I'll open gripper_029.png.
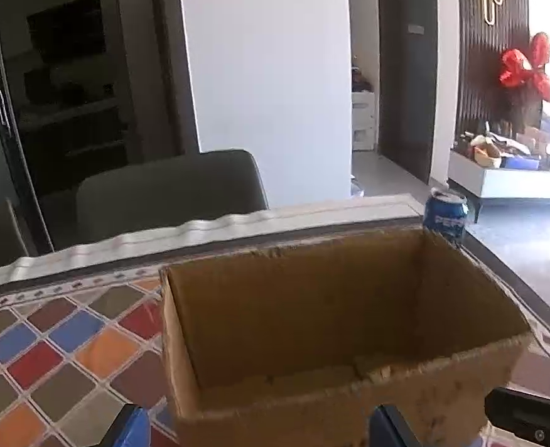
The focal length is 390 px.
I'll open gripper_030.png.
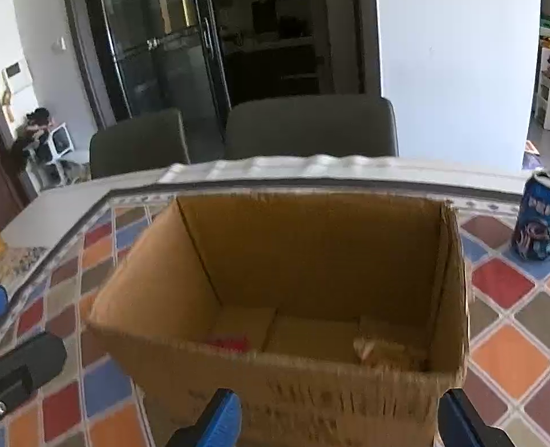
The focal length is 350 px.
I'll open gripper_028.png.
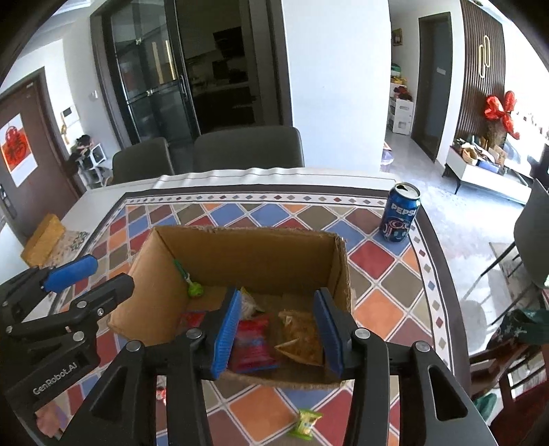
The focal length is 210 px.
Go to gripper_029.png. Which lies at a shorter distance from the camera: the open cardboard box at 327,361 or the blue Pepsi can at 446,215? The open cardboard box is closer to the camera.
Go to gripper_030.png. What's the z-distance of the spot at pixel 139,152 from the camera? It's 3 ft away.
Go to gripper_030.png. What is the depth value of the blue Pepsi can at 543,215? 1 ft from the camera.
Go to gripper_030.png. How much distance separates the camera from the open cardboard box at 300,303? Close to 1 ft.
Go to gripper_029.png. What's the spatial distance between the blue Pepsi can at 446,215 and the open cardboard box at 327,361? Somewhere around 1 ft.
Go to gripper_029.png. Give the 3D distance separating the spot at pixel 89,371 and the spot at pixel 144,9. About 5 ft.
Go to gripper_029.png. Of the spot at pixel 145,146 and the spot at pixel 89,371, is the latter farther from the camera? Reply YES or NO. NO.
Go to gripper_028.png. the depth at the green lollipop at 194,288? Maybe 1 ft.
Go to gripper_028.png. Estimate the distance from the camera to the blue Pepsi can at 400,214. The depth is 1 ft.
